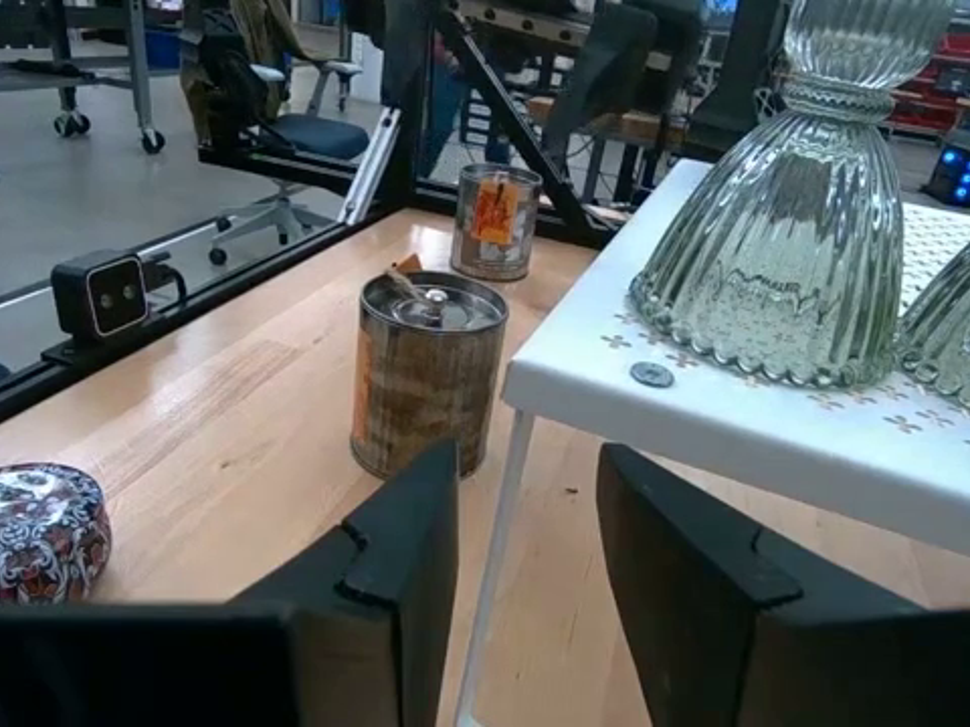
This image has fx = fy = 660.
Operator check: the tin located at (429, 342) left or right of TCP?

left

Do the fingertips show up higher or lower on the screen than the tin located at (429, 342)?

lower

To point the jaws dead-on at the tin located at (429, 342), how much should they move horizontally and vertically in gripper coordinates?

left: 3.2 centimetres, down: 4.1 centimetres

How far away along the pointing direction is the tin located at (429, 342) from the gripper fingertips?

approximately 19.1 centimetres

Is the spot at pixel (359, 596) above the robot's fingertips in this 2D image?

no

